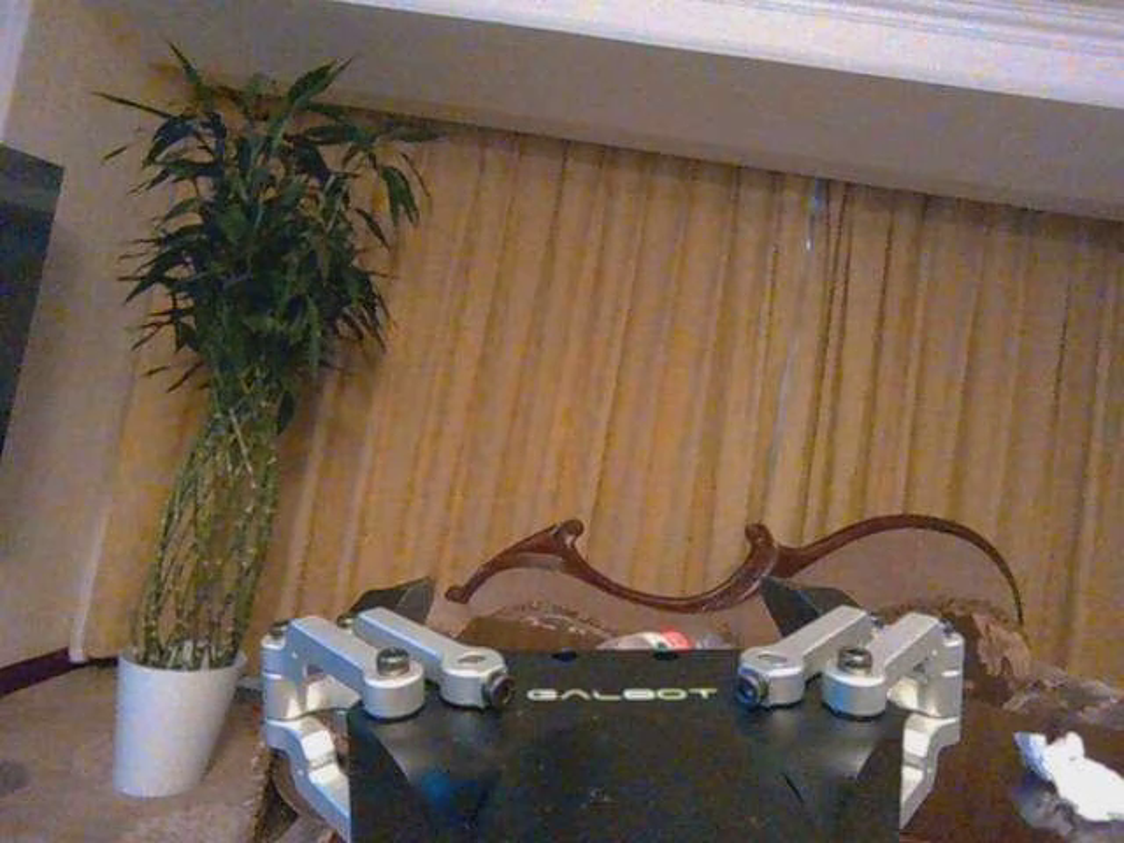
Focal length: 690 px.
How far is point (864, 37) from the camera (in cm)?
190.4
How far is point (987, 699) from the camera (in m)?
1.689
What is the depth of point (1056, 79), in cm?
188.1
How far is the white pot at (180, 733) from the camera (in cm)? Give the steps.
Actual span: about 33.7 cm
Endpoints: (180, 671), (180, 791)
Apparent span = 791 - 671 = 120 px
Distance from the camera = focal length * actual span / apparent span = 690 * 33.7 / 120 = 193.8 cm
